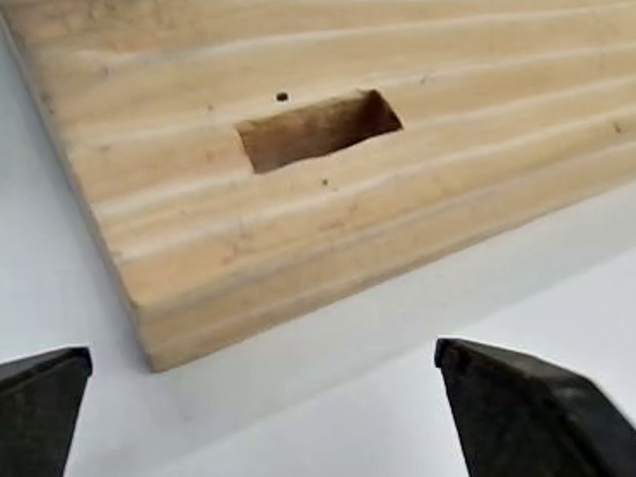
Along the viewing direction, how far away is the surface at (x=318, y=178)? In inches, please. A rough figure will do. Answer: 5 inches
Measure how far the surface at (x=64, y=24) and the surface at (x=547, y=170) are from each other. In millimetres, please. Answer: 130 millimetres
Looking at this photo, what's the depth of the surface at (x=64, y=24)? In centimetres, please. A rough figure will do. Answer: 13 centimetres
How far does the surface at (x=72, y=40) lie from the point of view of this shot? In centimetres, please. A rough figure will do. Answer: 13 centimetres
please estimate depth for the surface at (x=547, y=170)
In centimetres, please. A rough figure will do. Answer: 14 centimetres
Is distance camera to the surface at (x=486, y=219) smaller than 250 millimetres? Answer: yes
